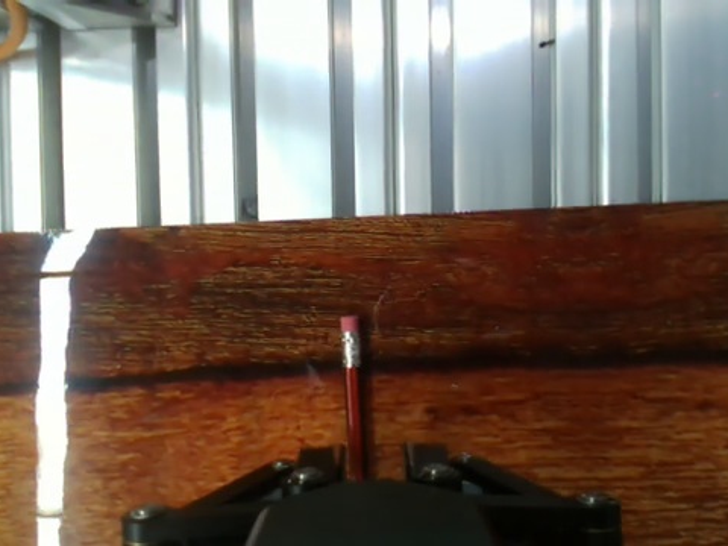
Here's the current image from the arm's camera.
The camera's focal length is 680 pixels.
Point (616, 207) has a depth from the camera of 10 inches.
In this image, the depth of point (724, 307) is roughly 10 inches.
The vector from point (235, 470) to point (724, 326) has a length of 8 inches.
Relative to the camera, point (190, 473) sits at a depth of 11 inches.
The camera depth at point (137, 483) is 11 inches.
Point (156, 476) has a depth from the camera of 11 inches.
The range from the camera to point (724, 326) is 10 inches.
The distance from the camera to point (235, 470) is 11 inches.
